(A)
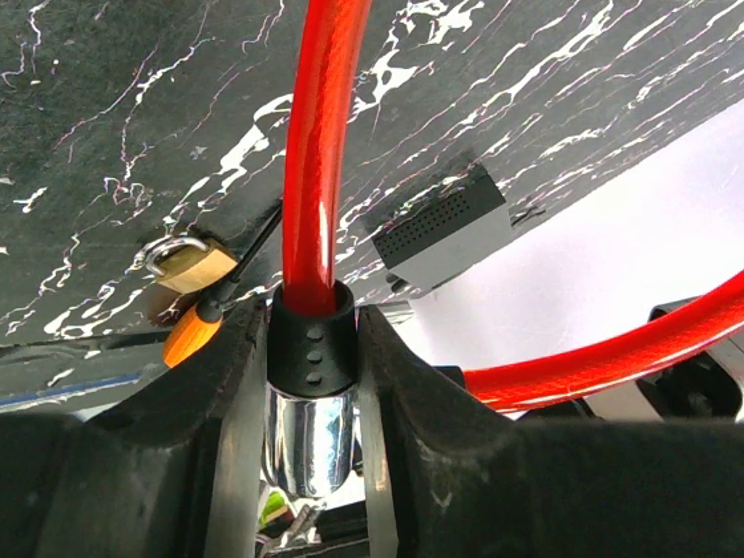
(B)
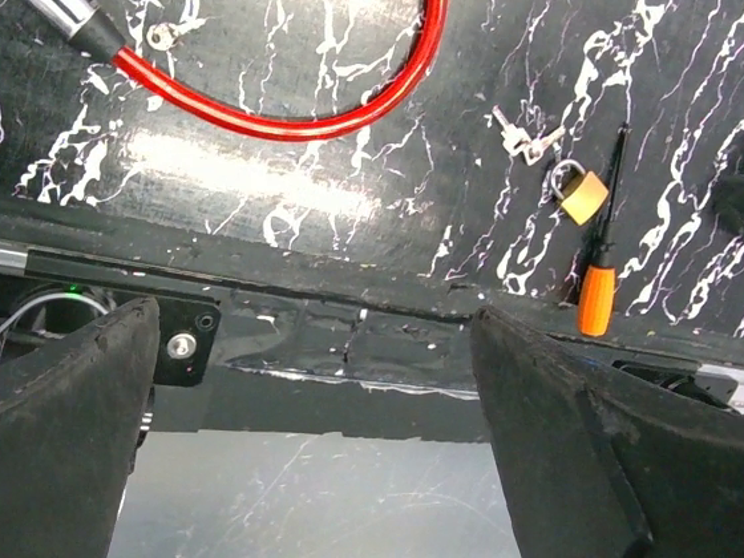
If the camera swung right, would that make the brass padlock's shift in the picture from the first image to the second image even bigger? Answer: no
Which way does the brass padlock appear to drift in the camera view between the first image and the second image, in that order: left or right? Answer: right
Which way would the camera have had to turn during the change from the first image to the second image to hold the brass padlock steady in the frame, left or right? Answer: right
